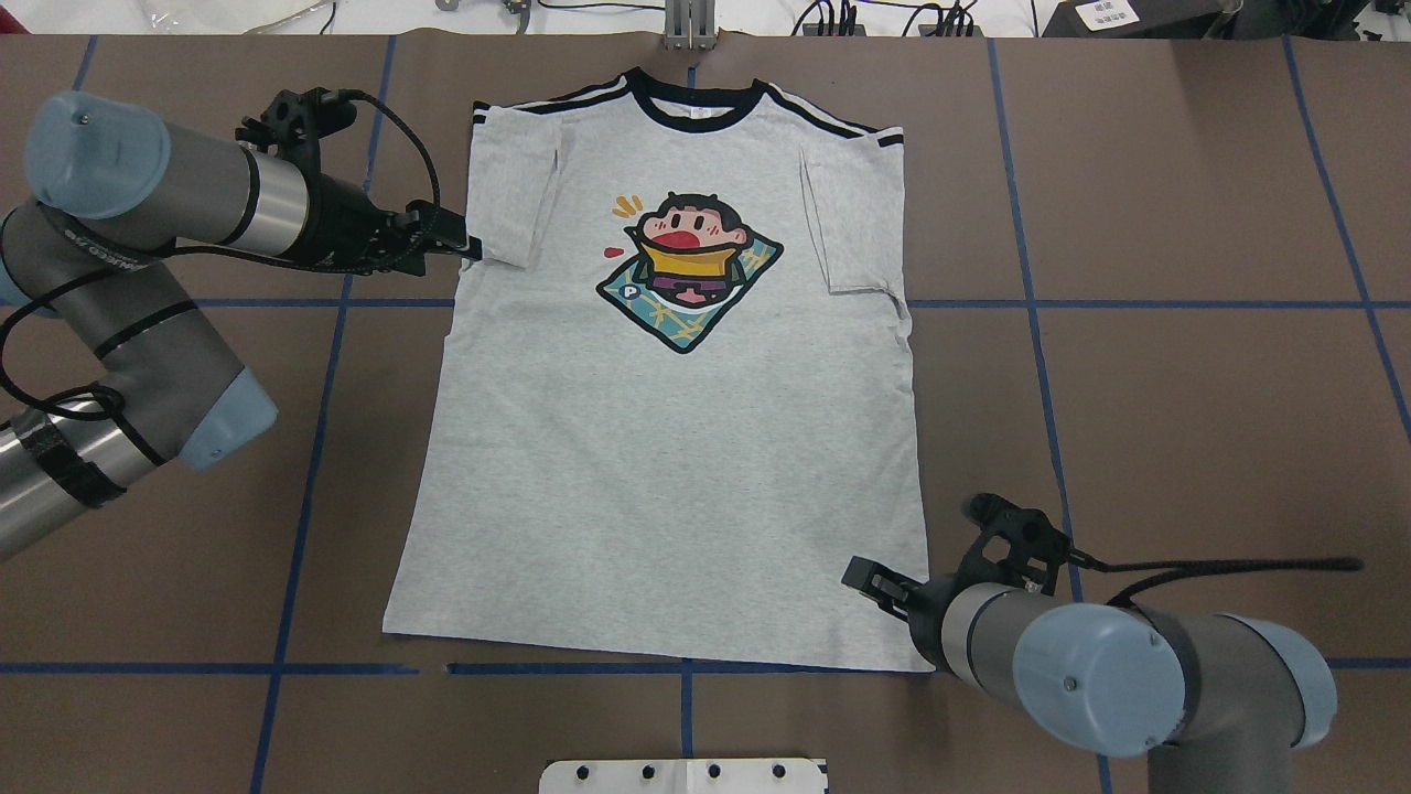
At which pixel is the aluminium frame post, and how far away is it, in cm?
(689, 23), 98.7 cm
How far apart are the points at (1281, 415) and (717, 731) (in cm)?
70.8
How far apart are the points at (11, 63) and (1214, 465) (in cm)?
156.5
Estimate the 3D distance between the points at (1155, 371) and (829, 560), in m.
0.44
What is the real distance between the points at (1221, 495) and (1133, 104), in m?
0.53
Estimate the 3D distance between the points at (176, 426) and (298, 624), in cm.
29.2
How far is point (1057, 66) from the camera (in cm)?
103.0
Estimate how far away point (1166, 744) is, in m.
0.46
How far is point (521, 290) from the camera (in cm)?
90.1
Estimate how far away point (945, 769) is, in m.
0.73
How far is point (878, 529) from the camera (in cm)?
80.7
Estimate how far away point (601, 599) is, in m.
0.78
